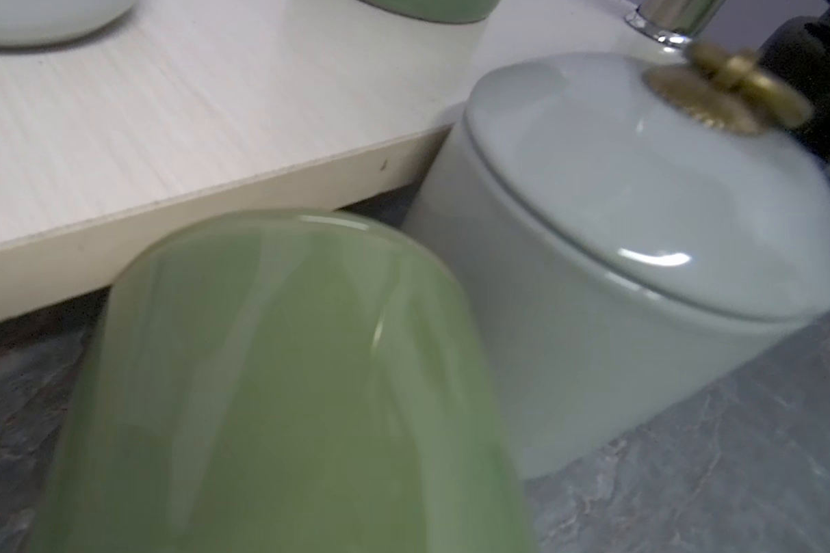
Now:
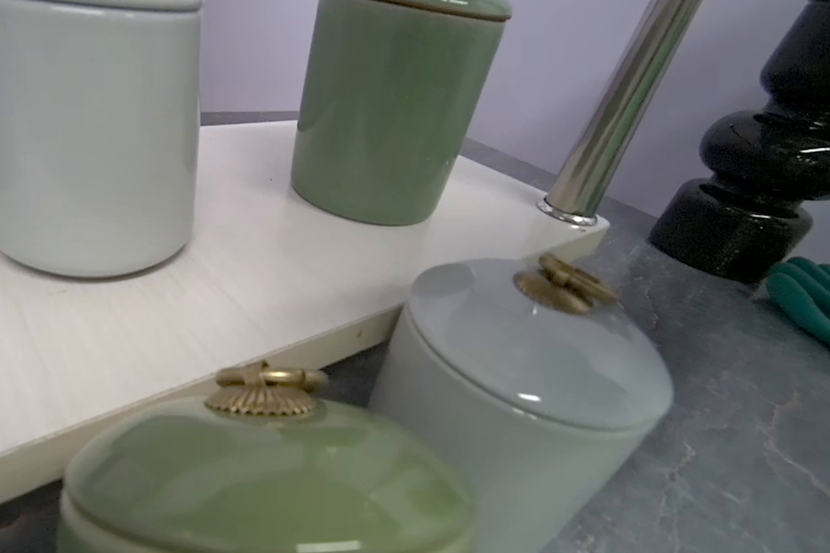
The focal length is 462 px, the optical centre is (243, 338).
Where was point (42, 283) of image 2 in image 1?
out of view
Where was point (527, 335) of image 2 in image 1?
[663, 164]
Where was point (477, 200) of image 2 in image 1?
[547, 5]
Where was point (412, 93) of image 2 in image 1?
out of view
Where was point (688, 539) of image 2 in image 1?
[729, 447]
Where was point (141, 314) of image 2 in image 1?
[53, 106]
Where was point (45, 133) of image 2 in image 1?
out of view
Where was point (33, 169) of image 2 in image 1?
out of view
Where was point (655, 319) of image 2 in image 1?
hidden
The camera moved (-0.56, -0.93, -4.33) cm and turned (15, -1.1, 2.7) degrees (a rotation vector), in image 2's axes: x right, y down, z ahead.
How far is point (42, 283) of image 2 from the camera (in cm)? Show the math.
In image 1: out of view, so can't triangulate
Depth ~ 14.9 cm
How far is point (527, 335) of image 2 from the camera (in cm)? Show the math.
In image 1: (663, 164)
Lens distortion: small, but non-square pixels can throw off triangulation
Depth ~ 12.3 cm
